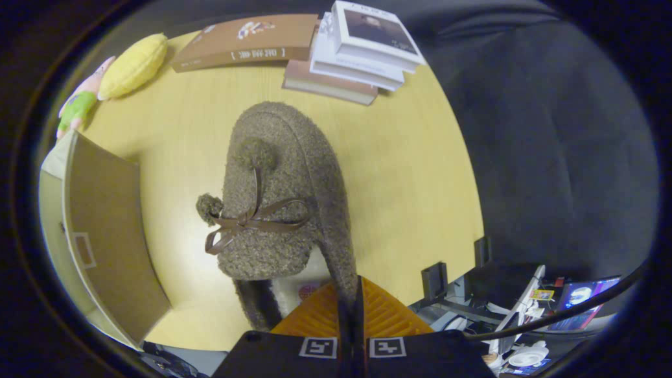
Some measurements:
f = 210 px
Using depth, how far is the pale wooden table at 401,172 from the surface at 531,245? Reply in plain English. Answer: The distance from the pale wooden table at 401,172 to the surface at 531,245 is 0.903 m.
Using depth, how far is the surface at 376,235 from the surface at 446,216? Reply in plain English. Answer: The distance from the surface at 376,235 to the surface at 446,216 is 0.159 m.
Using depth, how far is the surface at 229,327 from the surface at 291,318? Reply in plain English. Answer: The distance from the surface at 229,327 to the surface at 291,318 is 0.250 m.
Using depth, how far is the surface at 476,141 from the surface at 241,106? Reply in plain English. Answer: The distance from the surface at 476,141 to the surface at 241,106 is 0.933 m.
